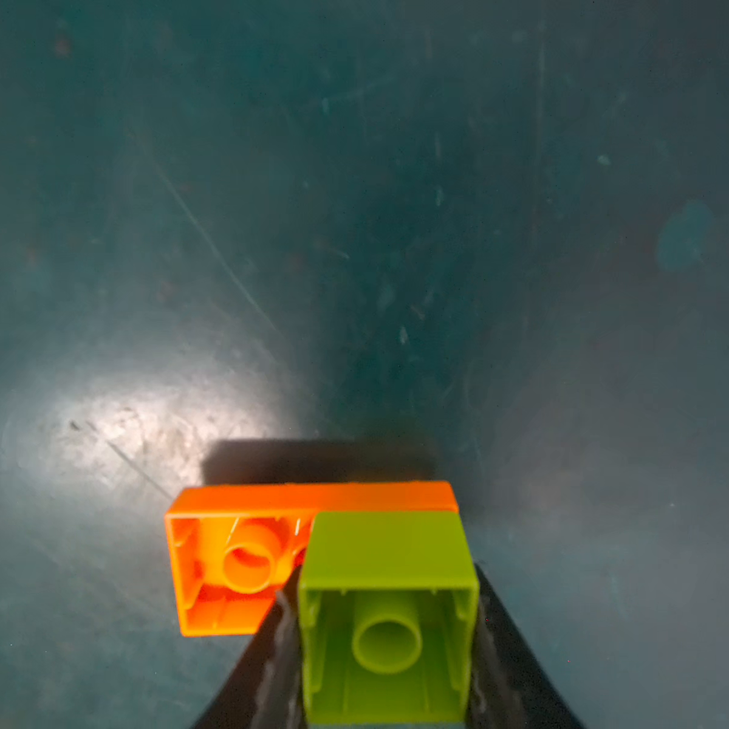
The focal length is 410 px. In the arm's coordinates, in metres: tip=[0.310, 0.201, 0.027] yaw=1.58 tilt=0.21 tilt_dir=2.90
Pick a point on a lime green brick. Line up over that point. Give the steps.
Lime green brick: pixel (386, 548)
Where the gripper would land: (380, 589)
Error right in the picture ~ 0.000 m
Error up in the picture ~ 0.019 m
Picture right, in the arm's axes = (cos(yaw), sin(yaw)) = (cos(1.58), sin(1.58)) = (-0.009, 1.000)
Picture up, in the arm's axes = (-sin(yaw), cos(yaw)) = (-1.000, -0.009)
Move = error right * picture right + error up * picture up = 0.000 * (-0.009, 1.000) + 0.019 * (-1.000, -0.009) = (-0.019, 0.000) m
Target = tip + move = (0.310, 0.201) + (-0.019, 0.000) = (0.291, 0.201) m
Distance to move = sqrt((-0.019)**2 + 0.000**2) = 0.019 m
Lined up to begin with (within 0.02 m)? 0.019 < 0.02, so yes
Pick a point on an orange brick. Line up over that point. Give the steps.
Orange brick: pixel (237, 562)
Where the gripper would land: (380, 589)
Error right in the picture ~ -0.034 m
Error up in the picture ~ 0.002 m
Picture right, in the arm's axes = (cos(yaw), sin(yaw)) = (cos(1.58), sin(1.58)) = (-0.009, 1.000)
Picture up, in the arm's axes = (-sin(yaw), cos(yaw)) = (-1.000, -0.009)
Move = error right * picture right + error up * picture up = -0.034 * (-0.009, 1.000) + 0.002 * (-1.000, -0.009) = (-0.002, -0.034) m
Target = tip + move = (0.310, 0.201) + (-0.002, -0.034) = (0.308, 0.167) m
Distance to move = sqrt((-0.002)**2 + (-0.034)**2) = 0.034 m
Lined up to begin with (within 0.02 m)? 0.034 >= 0.02, so no
